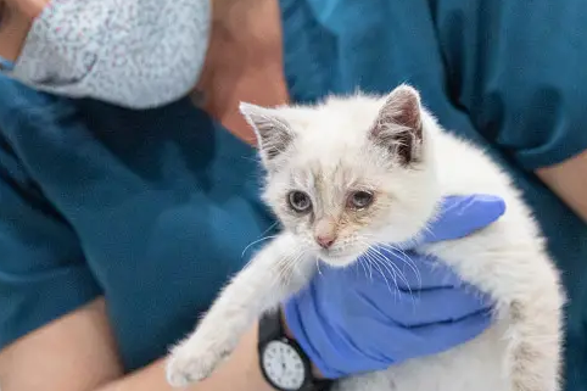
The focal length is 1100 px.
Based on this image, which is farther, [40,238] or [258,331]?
[40,238]

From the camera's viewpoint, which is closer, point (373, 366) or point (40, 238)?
point (373, 366)

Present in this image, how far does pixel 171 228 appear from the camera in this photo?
1196 mm

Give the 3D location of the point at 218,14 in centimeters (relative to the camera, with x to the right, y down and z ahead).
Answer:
(-8, -20, 124)

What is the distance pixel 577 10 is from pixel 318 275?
37cm

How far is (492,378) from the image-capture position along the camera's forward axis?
0.99 metres

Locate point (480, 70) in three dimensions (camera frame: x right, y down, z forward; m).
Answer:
(0.19, -0.13, 1.13)

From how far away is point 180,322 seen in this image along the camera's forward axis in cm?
121

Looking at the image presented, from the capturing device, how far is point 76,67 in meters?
1.16

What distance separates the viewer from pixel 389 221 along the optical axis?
0.95 meters

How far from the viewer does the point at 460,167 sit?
1.00 meters

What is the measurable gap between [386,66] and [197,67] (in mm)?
224

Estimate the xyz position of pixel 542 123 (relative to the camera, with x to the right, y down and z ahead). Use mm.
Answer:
(250, -72, 1089)

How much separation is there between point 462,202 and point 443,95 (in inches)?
8.8

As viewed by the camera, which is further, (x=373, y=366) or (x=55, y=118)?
(x=55, y=118)

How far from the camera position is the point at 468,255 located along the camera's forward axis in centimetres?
95

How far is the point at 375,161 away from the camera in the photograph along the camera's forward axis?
93 cm

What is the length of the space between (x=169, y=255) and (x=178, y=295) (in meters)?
0.04

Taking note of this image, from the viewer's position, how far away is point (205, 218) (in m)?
1.19

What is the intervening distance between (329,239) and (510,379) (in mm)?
188

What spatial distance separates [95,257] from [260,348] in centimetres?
26
